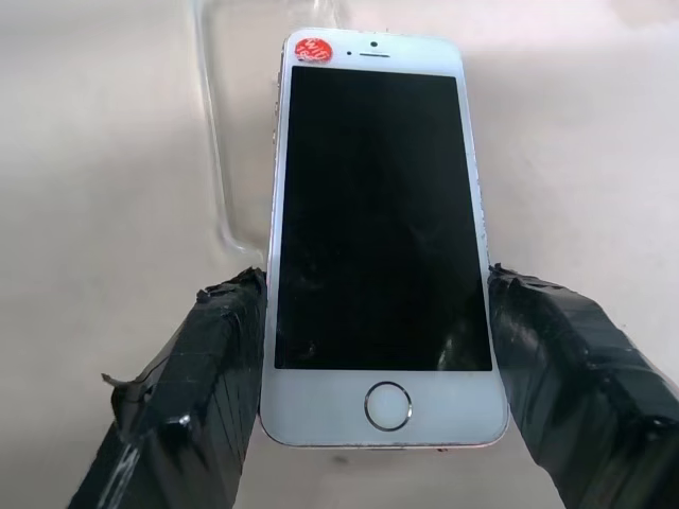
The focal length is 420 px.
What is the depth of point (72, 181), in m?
0.142
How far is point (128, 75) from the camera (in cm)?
16.1
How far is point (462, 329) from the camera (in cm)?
9.8
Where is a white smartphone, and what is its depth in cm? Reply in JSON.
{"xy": [380, 360], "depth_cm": 9.4}
